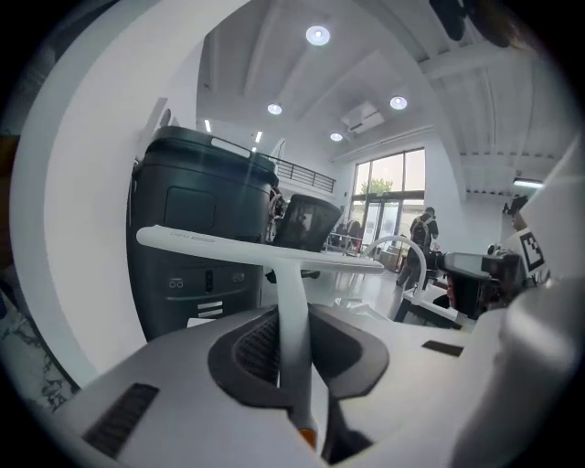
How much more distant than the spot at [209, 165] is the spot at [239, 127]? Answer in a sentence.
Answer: That's about 4.22 metres.
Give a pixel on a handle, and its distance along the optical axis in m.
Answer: [292, 303], 0.09 metres
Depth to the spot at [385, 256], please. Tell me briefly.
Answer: Approximately 3.85 metres.
